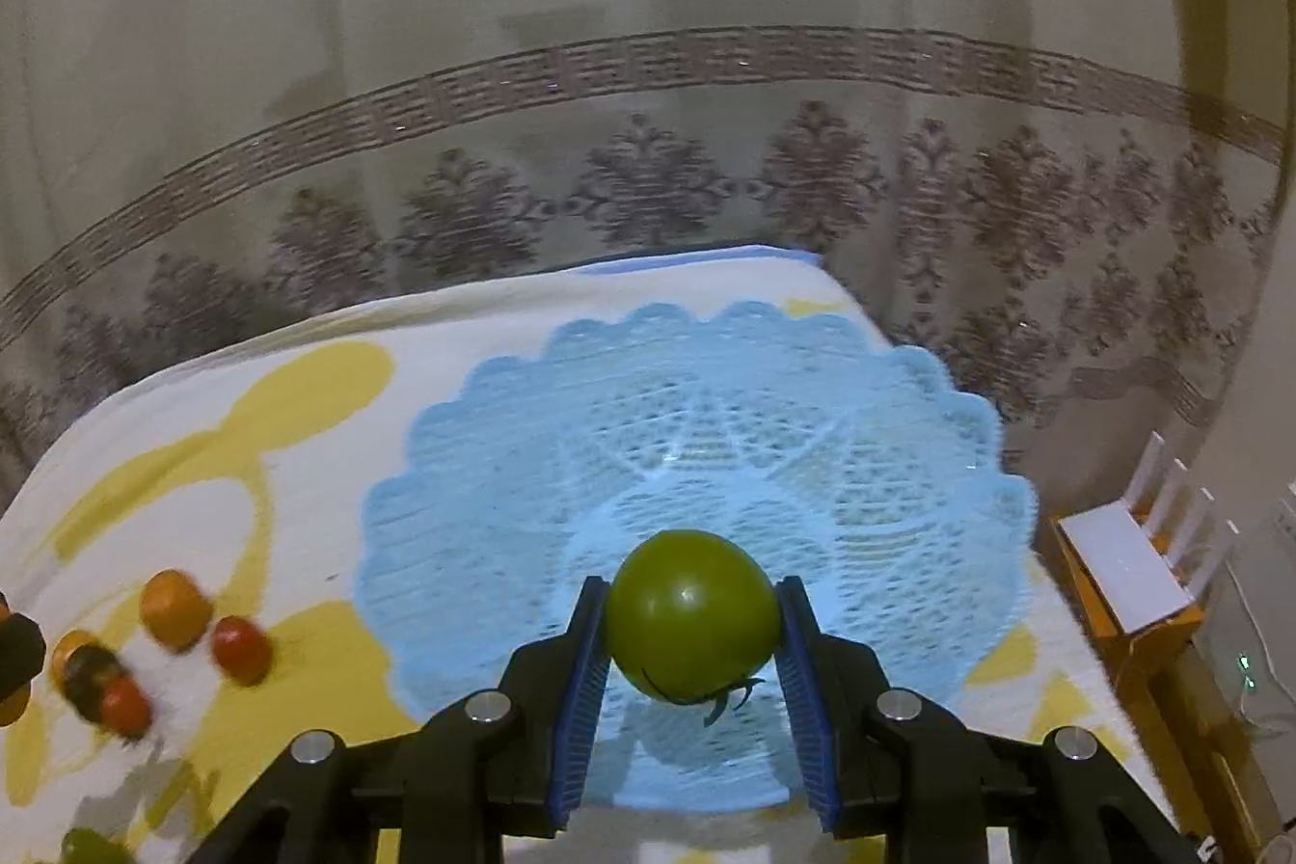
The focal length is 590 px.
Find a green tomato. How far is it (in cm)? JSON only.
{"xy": [691, 617], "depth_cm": 10.3}
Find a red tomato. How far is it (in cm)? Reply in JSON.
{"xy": [241, 648], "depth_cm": 18.3}
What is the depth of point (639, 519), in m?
0.240
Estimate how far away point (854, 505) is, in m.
0.227
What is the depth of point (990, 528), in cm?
16.6
